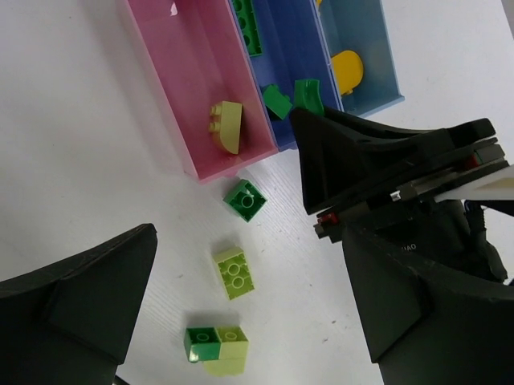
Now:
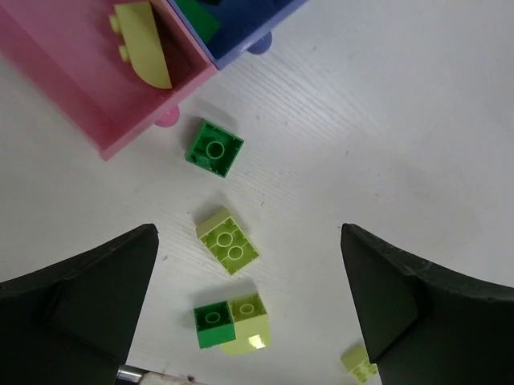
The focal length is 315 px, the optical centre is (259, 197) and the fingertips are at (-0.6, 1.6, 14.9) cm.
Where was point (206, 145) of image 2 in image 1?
[242, 197]
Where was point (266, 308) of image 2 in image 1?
[247, 337]
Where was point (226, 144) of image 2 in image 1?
[255, 199]
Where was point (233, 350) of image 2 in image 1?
[212, 371]
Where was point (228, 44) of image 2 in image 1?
[288, 139]
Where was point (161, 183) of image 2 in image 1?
[199, 216]
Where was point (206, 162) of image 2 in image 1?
[239, 208]
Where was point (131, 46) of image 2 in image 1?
[223, 124]
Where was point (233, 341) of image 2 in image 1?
[215, 360]
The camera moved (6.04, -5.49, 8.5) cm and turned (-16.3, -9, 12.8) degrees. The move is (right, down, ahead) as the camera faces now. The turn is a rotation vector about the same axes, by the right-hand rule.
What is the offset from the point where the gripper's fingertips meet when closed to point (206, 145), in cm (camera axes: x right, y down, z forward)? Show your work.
Match in image 1: (242, 197)
Lens distortion: small
Without the rotation = (242, 197) rotated by (16.3, 9, -12.8) degrees = (282, 104)
Disparity in x = 282 − 206 = 76 px
Pixels from centre = 282 − 259 = 23 px
Depth = (focal length × move right − pixels from centre × move ahead) ÷ disparity = (315 × 6.04 − 23 × 8.5) ÷ 76 = (1902.6 − 195.5) ÷ 76 = 1707.1 ÷ 76 = 22.5 cm
Right of the camera = (x − centre x) × depth ÷ focal length = (206 − 259) × 22.5 ÷ 315 = -3.8 cm
Down from the camera = (y − centre y) × depth ÷ focal length = (145 − 197) × 22.5 ÷ 315 = -3.7 cm
From the fingertips = (right, down, depth) − fingertips = (-3.8, -3.7, 22.5) − (-0.6, 1.6, 14.9) = (-3.2, -5.3, 7.6) cm
Is that point where the fingertips would close? no
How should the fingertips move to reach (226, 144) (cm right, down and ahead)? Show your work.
Match in image 1: (255, 199)
Lens distortion: small
Without the rotation = (255, 199) rotated by (16.3, 9, -12.8) degrees = (296, 102)
Disparity in x = 296 − 226 = 70 px
Pixels from centre = 296 − 259 = 37 px
Depth = (focal length × move right − pixels from centre × move ahead) ÷ disparity = (315 × 6.04 − 37 × 8.5) ÷ 70 = (1902.6 − 314.5) ÷ 70 = 1588.1 ÷ 70 = 22.7 cm
Right of the camera = (x − centre x) × depth ÷ focal length = (226 − 259) × 22.7 ÷ 315 = -2.4 cm
Down from the camera = (y − centre y) × depth ÷ focal length = (144 − 197) × 22.7 ÷ 315 = -3.8 cm
From the fingertips = (right, down, depth) − fingertips = (-2.4, -3.8, 22.7) − (-0.6, 1.6, 14.9) = (-1.8, -5.4, 7.8) cm
Is that point where the fingertips would close? no
